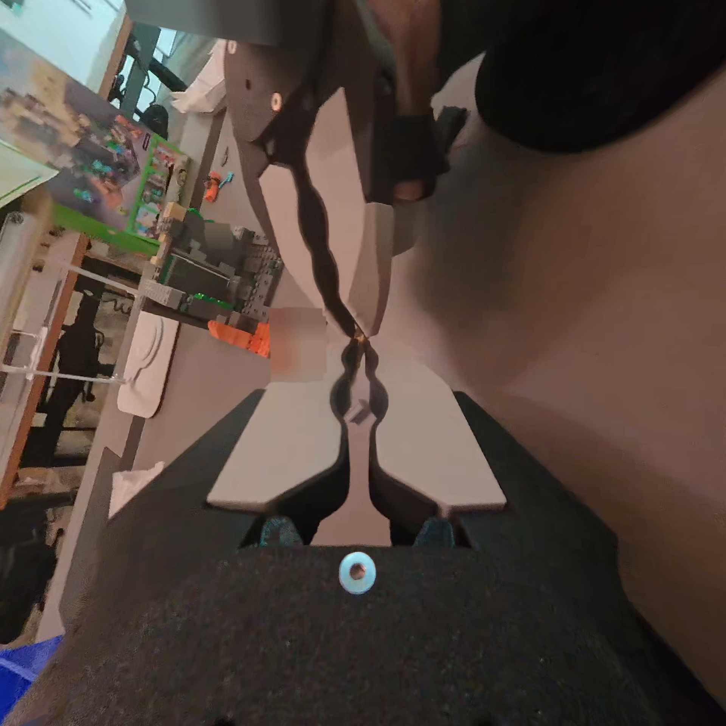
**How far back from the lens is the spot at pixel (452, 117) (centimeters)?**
approx. 22.9 centimeters

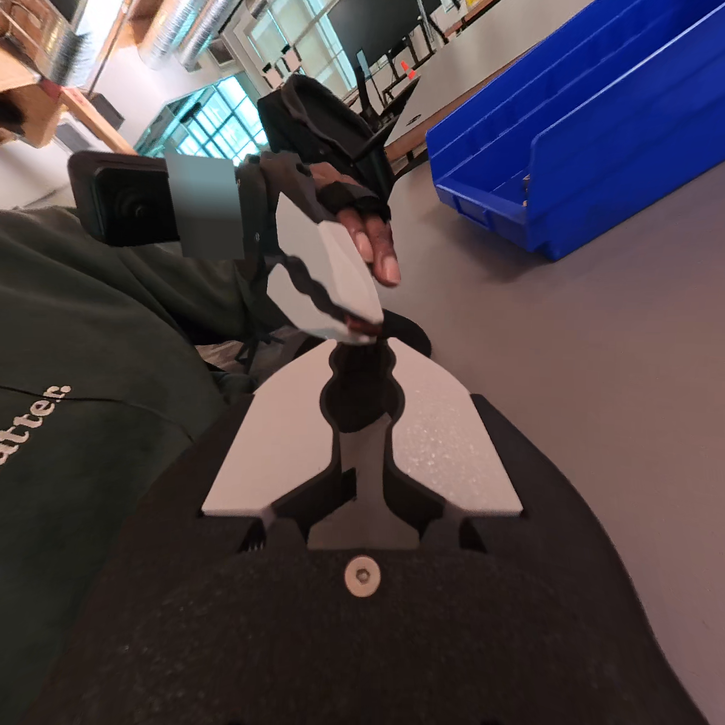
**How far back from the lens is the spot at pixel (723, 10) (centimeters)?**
approx. 15.9 centimeters

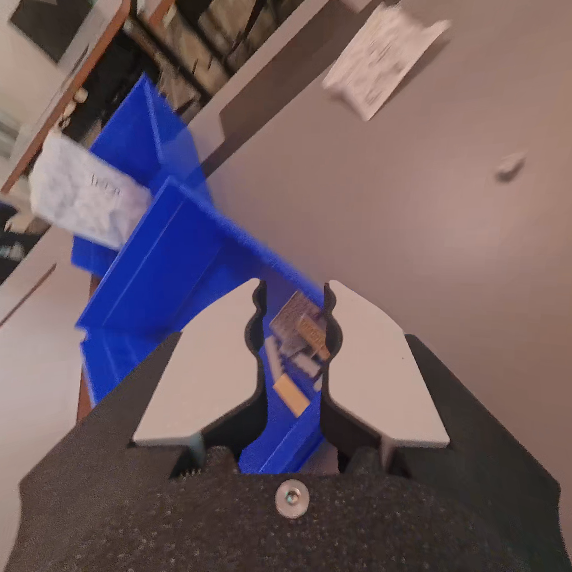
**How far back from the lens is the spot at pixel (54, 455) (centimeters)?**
approx. 5.8 centimeters

